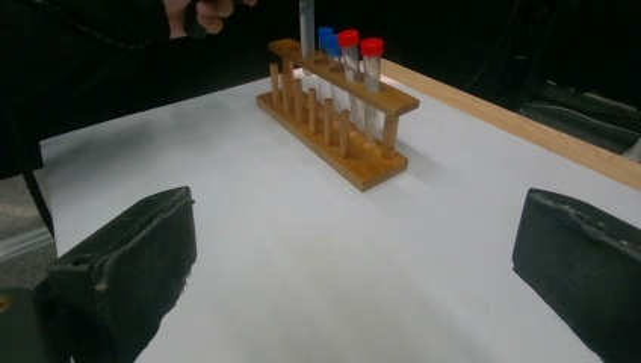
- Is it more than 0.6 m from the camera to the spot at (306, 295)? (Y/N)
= N
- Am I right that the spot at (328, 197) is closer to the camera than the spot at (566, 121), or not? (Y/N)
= Y
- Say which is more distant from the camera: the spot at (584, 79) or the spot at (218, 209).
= spot at (584, 79)
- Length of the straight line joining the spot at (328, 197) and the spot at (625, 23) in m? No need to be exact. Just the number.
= 2.1
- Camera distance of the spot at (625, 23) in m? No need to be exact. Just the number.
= 1.6
